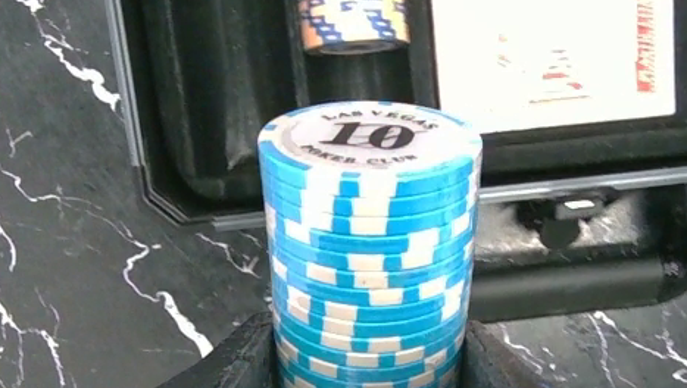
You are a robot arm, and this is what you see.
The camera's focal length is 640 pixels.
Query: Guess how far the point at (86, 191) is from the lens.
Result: The point at (86, 191) is at a depth of 28.4 centimeters.
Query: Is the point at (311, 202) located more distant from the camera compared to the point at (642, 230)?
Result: Nope.
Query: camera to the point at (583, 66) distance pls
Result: In this image, the depth of the point at (583, 66) is roughly 24.3 centimeters.
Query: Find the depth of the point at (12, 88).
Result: The image puts the point at (12, 88) at a depth of 28.1 centimeters.
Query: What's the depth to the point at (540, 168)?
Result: The image puts the point at (540, 168) at a depth of 23.5 centimeters.
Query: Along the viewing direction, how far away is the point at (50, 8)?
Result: The point at (50, 8) is at a depth of 27.7 centimeters.
